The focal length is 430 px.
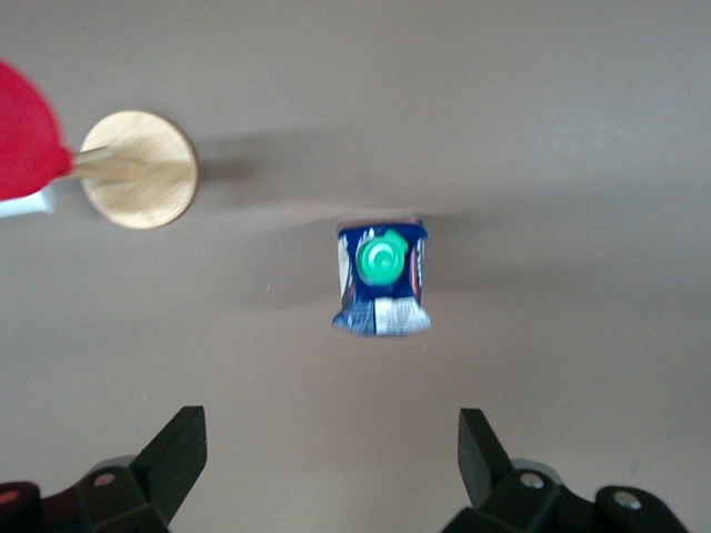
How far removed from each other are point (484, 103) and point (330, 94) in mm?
163

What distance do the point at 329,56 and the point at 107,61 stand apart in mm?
232

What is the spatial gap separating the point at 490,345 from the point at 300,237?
25.2cm

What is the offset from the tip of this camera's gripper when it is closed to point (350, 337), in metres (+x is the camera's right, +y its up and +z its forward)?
(0.001, -0.014, 0.334)

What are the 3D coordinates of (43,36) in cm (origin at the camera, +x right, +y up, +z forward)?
(-32.5, 24.3, 44.2)

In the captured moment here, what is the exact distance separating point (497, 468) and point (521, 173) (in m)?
0.408

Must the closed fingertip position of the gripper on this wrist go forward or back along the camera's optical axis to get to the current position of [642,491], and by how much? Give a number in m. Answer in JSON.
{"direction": "back", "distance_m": 0.068}

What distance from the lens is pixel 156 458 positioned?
0.117 m

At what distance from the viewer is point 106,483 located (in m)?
0.102

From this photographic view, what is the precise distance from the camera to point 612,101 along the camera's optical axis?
450 millimetres

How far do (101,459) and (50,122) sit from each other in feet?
1.541

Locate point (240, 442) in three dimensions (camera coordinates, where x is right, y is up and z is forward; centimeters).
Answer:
(-14.5, -20.9, 52.4)

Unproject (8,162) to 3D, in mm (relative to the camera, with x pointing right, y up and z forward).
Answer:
(-166, 51, 202)

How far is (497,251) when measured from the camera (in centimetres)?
47.9

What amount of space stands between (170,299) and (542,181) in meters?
0.436

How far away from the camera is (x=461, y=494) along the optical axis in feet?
1.756

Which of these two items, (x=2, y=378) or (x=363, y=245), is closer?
(x=363, y=245)

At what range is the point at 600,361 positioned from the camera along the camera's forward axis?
1.647ft

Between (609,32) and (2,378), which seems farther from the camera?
(2,378)

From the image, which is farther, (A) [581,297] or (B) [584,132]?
(A) [581,297]

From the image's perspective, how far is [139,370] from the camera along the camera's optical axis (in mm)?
508

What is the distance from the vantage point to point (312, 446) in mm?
524

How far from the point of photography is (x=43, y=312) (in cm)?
49.5

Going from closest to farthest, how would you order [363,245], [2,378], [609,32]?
[363,245] < [609,32] < [2,378]

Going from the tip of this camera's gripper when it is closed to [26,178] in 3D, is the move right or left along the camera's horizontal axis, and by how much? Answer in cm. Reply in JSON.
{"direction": "left", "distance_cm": 15.5}

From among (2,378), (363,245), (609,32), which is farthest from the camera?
(2,378)

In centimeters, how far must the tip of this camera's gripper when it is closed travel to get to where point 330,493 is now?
43.1
